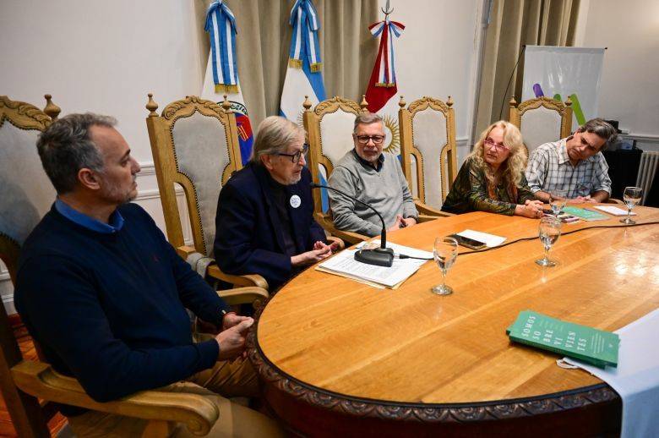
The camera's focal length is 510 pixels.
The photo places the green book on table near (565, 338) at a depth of 1.08m.
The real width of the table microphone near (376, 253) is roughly 0.12m.
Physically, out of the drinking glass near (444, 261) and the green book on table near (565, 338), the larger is the green book on table.
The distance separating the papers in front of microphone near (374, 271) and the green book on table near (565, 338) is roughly 0.51m.
